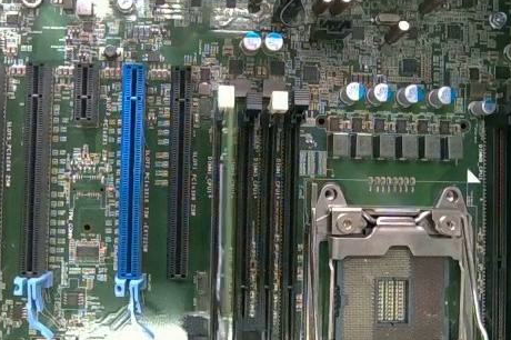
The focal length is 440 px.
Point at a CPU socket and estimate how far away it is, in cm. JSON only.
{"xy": [397, 286], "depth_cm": 19.4}
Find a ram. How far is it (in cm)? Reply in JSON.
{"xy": [227, 231], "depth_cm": 18.9}
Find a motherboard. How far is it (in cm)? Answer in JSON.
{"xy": [92, 231], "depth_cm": 19.2}
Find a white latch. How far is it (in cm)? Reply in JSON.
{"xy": [227, 97], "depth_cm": 17.8}
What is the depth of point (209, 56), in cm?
19.7
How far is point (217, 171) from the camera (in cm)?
19.3
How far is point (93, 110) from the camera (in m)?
0.186
